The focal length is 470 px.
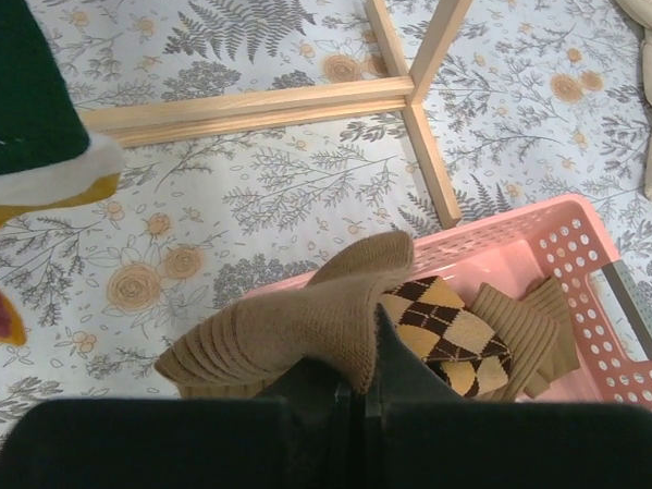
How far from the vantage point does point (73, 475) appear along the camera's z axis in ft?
0.105

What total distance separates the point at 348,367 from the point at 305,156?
370 mm

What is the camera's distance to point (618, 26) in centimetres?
56.6

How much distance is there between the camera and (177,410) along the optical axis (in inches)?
1.36

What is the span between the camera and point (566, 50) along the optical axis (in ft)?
1.766

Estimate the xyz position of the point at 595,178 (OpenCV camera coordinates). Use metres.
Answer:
(0.292, -0.072, 0.479)

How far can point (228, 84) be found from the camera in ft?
1.508

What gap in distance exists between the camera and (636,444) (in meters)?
0.030

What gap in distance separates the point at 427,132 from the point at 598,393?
0.284 meters

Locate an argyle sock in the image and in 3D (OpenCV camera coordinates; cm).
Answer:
[441, 324], at (8.7, 5.9, 34.3)

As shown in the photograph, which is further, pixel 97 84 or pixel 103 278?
pixel 97 84

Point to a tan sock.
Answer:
(299, 324)

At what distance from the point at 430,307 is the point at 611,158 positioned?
1.017ft

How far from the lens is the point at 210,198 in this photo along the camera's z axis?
417mm

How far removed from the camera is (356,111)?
17.84 inches

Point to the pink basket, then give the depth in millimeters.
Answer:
(589, 258), 369 millimeters

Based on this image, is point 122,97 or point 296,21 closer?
point 122,97

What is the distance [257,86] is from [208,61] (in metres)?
0.053

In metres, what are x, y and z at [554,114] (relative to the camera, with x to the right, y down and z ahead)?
(0.256, -0.145, 0.501)

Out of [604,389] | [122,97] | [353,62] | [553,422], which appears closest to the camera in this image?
[553,422]
